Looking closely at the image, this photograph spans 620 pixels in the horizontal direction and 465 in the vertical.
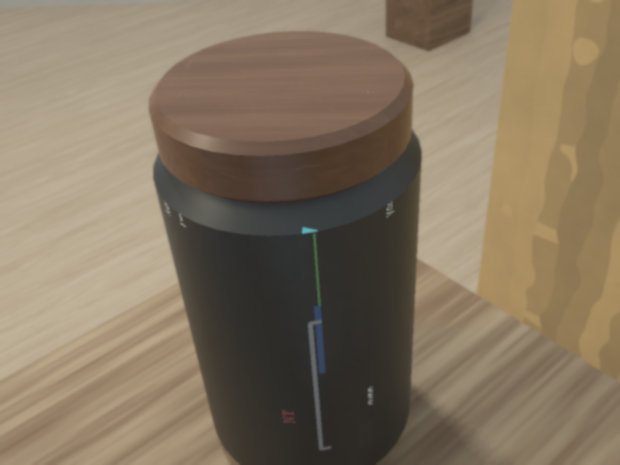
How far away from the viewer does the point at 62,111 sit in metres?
2.45

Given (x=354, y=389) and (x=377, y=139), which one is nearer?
(x=377, y=139)

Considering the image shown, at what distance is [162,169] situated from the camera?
0.16 meters

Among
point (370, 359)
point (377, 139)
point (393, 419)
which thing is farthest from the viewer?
point (393, 419)

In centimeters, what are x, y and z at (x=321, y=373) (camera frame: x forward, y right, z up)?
(16.9, 0.3, -3.6)

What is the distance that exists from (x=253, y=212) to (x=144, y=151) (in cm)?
212.9

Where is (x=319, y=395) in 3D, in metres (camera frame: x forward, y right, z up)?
(0.174, 0.002, -0.042)

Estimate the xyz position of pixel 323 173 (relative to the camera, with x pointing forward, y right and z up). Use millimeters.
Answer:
(136, 3, 12)

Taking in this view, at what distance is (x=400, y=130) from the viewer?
0.15 m

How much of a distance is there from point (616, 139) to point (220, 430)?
0.28 metres

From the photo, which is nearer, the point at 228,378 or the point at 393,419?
the point at 228,378

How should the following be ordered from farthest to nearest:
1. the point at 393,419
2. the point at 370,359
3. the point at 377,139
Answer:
the point at 393,419 > the point at 370,359 > the point at 377,139

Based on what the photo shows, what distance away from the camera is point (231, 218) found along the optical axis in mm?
143

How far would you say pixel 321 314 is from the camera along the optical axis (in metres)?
0.16

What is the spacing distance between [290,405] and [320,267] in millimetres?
48

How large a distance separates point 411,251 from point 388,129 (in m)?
0.04

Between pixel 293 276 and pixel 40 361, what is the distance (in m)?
0.15

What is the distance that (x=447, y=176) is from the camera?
196.5 cm

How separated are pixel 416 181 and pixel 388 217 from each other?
13 mm

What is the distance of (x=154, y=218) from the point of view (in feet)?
6.20

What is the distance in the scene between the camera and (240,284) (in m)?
0.15

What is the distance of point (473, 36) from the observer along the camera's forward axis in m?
2.76

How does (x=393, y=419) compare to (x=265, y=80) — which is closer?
(x=265, y=80)
